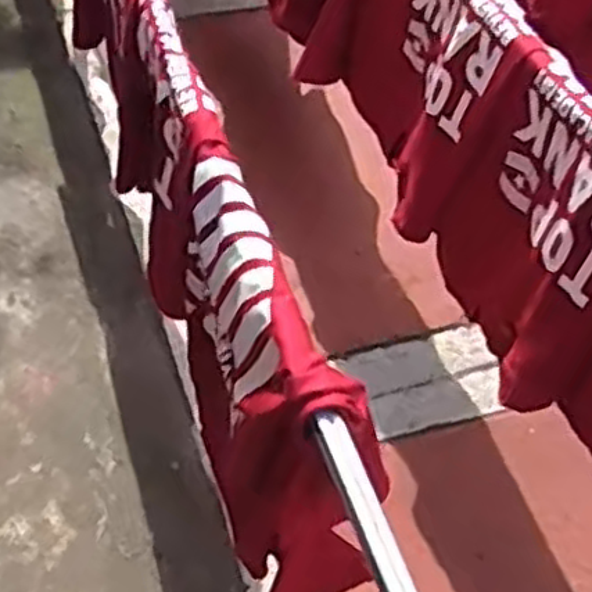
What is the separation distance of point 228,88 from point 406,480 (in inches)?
39.81

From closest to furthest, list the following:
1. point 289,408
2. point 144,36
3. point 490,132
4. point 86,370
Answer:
point 289,408, point 144,36, point 490,132, point 86,370

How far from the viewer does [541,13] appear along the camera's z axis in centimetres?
165.1

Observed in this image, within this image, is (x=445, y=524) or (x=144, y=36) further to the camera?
(x=445, y=524)

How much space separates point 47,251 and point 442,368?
0.75 m

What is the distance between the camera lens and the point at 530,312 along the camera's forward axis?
1.11 meters

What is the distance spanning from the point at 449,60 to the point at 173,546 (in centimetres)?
80.3

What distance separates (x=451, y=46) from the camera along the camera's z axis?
1179mm

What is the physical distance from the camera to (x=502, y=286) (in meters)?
1.15

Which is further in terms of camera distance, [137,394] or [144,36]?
[137,394]

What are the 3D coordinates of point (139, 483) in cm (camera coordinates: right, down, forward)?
(-24.3, 29.1, 136.2)

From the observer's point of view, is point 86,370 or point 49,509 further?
point 86,370

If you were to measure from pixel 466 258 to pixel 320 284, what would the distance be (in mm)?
596

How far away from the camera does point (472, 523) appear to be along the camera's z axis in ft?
4.62

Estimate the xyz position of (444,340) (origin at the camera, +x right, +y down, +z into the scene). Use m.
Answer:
(0.262, 0.079, 1.592)

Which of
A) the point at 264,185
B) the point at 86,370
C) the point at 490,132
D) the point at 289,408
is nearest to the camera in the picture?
the point at 289,408

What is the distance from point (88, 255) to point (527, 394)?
84.6cm

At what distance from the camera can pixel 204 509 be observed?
134.0 centimetres

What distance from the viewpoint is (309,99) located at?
1957 millimetres

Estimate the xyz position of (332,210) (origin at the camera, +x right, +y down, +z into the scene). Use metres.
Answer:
(0.073, -0.177, 1.831)

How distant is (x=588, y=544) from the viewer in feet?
4.65

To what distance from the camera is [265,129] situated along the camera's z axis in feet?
6.43

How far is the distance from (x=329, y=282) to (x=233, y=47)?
0.61 meters
